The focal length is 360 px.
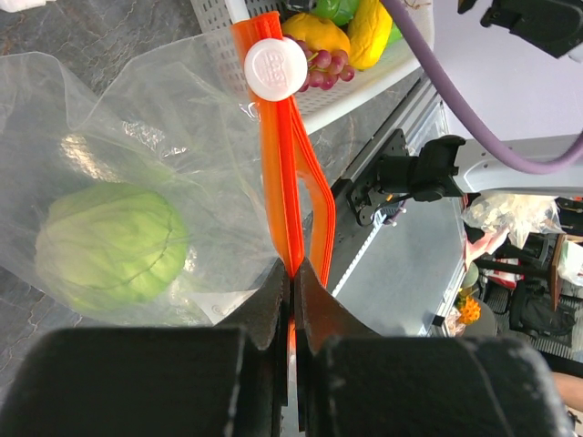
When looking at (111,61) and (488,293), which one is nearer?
(111,61)

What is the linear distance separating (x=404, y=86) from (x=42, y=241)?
63.0cm

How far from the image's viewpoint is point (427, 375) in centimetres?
3.1

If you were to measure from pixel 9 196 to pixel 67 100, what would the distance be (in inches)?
3.21

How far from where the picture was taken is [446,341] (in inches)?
1.31

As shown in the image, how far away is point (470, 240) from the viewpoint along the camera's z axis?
1.008 meters

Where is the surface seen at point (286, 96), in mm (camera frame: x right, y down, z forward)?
(-3, -38, 108)

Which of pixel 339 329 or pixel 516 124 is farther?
pixel 516 124

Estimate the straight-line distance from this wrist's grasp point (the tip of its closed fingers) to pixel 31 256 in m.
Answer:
0.216

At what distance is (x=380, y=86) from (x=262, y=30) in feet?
1.096

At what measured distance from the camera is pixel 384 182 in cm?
59.3

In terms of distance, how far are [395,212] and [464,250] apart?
0.452 m

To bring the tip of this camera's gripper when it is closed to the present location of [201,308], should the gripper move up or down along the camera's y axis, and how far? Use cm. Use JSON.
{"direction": "down", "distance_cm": 7.4}

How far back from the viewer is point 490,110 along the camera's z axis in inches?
29.57

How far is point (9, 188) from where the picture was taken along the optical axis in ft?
0.802

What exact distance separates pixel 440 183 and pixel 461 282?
0.594m

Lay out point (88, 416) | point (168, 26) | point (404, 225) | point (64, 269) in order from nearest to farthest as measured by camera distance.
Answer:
point (88, 416) < point (64, 269) < point (168, 26) < point (404, 225)

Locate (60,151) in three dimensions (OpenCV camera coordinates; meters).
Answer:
(-0.177, -0.051, 0.264)

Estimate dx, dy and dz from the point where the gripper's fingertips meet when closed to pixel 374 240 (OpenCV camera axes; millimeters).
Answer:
(144, 19, 503)

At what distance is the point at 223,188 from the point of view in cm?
37.6

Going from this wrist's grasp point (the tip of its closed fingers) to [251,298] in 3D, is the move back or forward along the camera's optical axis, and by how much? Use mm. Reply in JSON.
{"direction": "back", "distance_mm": 49}

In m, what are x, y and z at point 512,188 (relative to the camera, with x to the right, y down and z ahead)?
(0.285, -0.042, 0.467)

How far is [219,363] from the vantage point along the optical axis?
32 millimetres

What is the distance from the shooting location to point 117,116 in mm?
292

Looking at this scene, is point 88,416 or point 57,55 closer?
point 88,416

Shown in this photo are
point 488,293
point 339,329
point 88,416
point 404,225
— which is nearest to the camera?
point 88,416

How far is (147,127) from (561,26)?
1.053 ft
